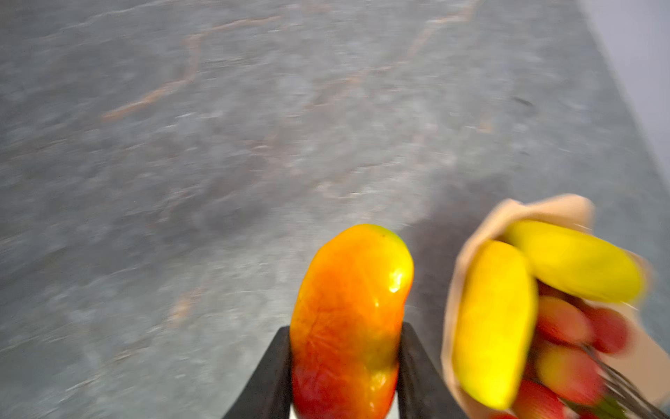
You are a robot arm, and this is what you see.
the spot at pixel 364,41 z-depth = 11.1 inches
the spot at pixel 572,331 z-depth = 7.7 inches
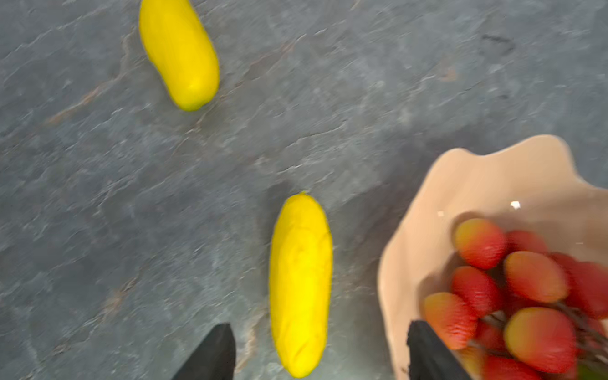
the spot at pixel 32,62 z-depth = 11.9 inches
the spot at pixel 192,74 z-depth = 10.4 inches
